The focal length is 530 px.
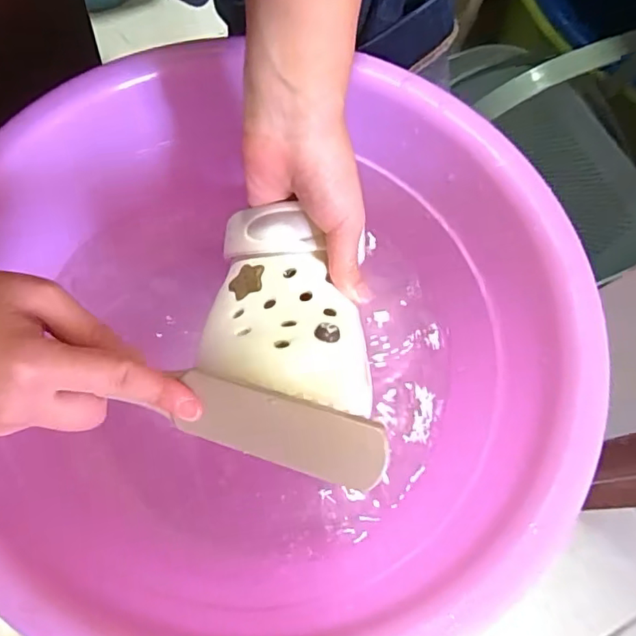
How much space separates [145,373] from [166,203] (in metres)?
0.262

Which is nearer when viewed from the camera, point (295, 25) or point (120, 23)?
point (295, 25)

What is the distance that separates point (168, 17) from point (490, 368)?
0.756 metres

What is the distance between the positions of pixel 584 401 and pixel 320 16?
24.6 centimetres

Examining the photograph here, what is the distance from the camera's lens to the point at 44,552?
0.258m

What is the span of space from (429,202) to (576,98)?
297 millimetres

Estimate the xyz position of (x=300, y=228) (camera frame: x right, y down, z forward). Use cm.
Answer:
(-1.4, -5.3, 32.6)

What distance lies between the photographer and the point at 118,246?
444 mm

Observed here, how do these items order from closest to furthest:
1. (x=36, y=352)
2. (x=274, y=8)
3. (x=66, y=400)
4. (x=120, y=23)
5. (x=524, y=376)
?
(x=36, y=352)
(x=66, y=400)
(x=274, y=8)
(x=524, y=376)
(x=120, y=23)

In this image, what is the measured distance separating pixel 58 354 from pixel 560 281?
292mm

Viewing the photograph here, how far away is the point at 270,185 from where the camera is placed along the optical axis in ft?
1.006

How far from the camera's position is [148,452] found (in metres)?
0.390

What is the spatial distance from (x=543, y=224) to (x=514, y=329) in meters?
0.068

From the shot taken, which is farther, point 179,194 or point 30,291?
point 179,194

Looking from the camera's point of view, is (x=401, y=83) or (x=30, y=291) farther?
(x=401, y=83)

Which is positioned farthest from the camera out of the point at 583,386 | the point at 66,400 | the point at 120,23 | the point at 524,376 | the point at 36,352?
the point at 120,23

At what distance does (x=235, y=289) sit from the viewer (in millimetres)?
340

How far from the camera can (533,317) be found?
0.361m

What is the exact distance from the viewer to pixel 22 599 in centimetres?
22.9

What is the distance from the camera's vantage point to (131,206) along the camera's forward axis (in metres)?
0.444

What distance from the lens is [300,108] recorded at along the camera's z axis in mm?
277

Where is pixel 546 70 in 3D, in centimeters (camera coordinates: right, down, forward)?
(17.8, -19.8, 48.1)

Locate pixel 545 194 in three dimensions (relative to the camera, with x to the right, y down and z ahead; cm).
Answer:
(13.7, -7.5, 36.8)
